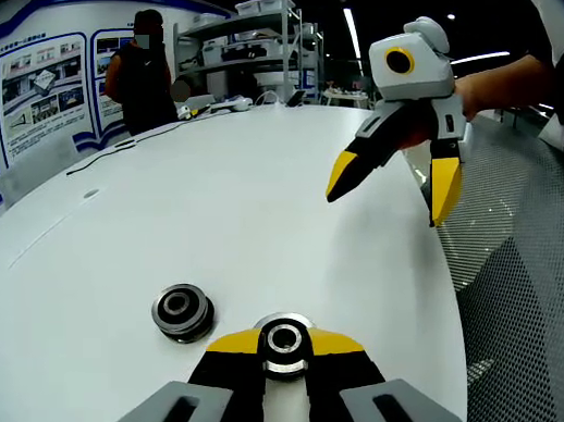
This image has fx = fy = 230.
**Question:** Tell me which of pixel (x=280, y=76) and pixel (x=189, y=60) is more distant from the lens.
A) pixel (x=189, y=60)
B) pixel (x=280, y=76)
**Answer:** B

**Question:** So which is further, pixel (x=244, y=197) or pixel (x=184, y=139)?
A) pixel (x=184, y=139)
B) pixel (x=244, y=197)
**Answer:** A

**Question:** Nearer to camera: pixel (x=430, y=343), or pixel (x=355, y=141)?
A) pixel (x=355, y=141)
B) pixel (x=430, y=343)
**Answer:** B

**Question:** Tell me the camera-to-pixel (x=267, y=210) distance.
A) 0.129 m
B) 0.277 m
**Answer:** B

